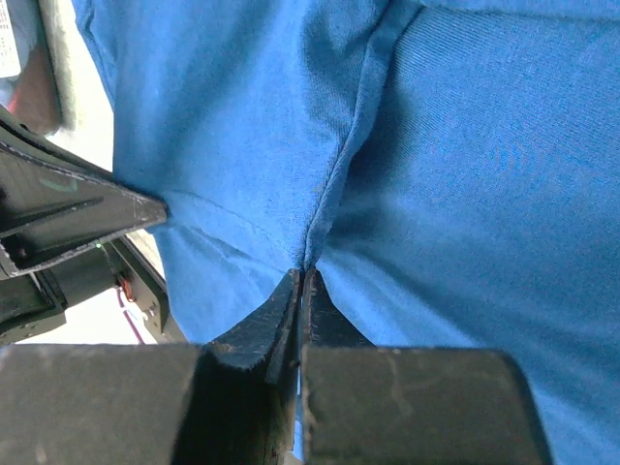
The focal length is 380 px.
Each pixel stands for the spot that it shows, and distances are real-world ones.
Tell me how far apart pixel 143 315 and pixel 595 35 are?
408 millimetres

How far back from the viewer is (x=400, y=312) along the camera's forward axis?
0.16 metres

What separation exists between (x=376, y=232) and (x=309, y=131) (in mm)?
48

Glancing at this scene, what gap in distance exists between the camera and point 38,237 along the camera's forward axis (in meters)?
0.20

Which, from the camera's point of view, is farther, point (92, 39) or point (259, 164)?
point (92, 39)

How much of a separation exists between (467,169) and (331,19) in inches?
2.36

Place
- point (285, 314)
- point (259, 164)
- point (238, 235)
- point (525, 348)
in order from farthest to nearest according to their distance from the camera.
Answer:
point (238, 235) > point (259, 164) > point (525, 348) > point (285, 314)

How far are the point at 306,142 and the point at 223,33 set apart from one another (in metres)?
0.06

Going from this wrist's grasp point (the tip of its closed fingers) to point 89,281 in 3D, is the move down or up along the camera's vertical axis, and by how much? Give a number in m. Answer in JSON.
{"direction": "down", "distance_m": 0.033}

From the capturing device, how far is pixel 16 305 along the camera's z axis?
325 millimetres

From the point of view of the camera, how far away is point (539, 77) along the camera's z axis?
95mm

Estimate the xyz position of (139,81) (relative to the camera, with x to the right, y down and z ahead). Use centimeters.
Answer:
(-9.6, -8.0, 20.3)

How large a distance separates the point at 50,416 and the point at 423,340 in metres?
0.15

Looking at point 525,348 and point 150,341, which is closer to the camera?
point 525,348

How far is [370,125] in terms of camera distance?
0.12 meters

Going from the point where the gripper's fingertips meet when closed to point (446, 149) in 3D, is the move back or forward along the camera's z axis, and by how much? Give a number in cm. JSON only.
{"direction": "back", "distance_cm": 3.2}

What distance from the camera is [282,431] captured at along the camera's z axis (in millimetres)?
72

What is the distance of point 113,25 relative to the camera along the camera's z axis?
216 millimetres

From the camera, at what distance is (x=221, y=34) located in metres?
0.15

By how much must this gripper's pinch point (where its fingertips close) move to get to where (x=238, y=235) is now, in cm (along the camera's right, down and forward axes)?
(-3.4, -1.6, 4.2)

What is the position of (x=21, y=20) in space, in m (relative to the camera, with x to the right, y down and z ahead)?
(-0.224, -0.159, 0.286)

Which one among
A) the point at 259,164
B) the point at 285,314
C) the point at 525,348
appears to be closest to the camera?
the point at 285,314

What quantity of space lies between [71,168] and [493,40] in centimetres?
20.0

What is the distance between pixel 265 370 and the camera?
0.06 m

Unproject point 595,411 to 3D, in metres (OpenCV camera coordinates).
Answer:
(0.090, 0.059, 0.122)

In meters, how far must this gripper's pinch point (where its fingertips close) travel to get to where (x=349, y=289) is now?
0.03
